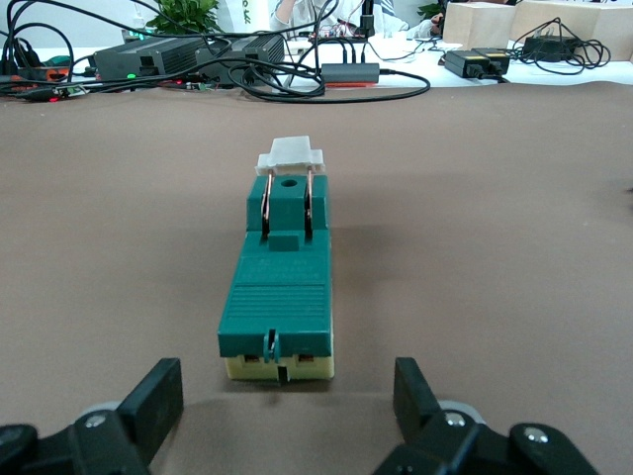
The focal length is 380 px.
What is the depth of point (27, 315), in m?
0.19
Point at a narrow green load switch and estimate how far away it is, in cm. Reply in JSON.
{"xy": [275, 335], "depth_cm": 14.2}
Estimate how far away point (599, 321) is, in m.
0.18
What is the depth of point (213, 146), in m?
0.39
